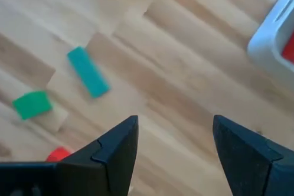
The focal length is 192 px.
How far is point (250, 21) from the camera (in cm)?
28.1
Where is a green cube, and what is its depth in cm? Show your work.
Position in the image: (32, 103)
Edges: (27, 93), (36, 115)
Apparent size = √((36 − 27)² + (115 − 93)²) = 24 px
Physical size ≈ 3.2 cm
Depth = focal length × physical size ÷ apparent size = 192 × 3.2 ÷ 24 = 25.6 cm
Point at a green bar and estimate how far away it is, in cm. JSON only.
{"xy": [88, 72], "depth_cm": 27.1}
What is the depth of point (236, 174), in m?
0.08
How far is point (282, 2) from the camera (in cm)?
25.0
